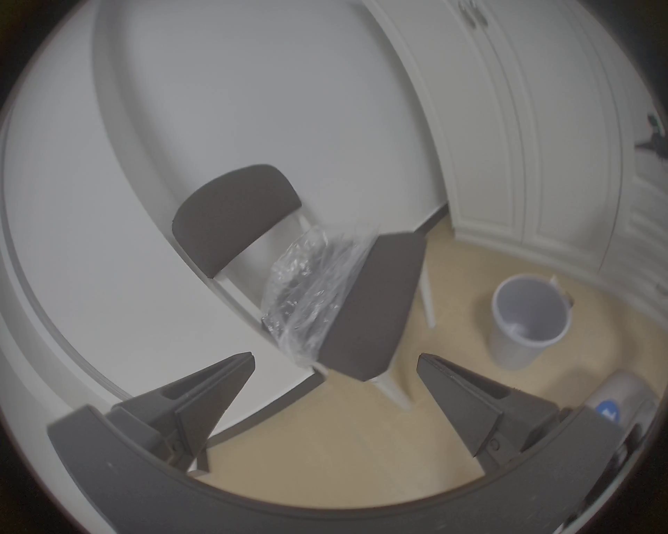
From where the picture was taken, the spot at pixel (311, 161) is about 0.668 meters away.
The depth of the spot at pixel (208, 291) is 0.396 meters.
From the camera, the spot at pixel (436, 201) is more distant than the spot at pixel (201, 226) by 0.708 meters.
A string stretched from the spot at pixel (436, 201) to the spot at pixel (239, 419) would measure 1.641 meters.
